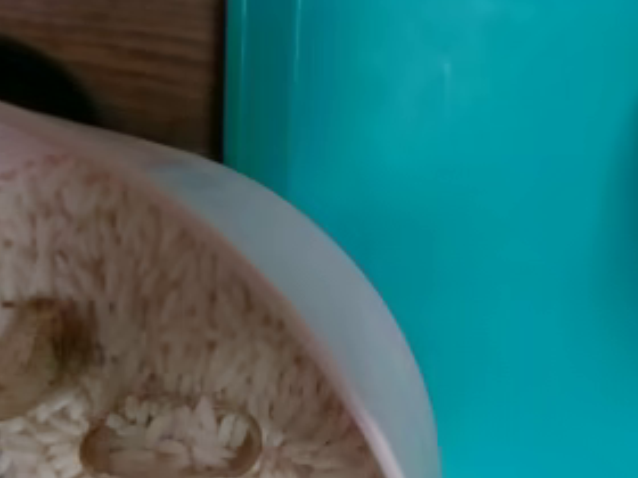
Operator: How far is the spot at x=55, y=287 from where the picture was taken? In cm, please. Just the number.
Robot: 12.6
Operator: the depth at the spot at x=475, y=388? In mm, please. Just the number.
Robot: 219
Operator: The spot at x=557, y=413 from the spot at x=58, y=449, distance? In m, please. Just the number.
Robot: 0.151
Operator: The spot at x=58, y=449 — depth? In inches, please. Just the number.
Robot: 5.0
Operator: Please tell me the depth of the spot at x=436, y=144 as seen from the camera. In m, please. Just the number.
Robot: 0.204
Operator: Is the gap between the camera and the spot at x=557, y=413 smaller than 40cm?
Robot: Yes.
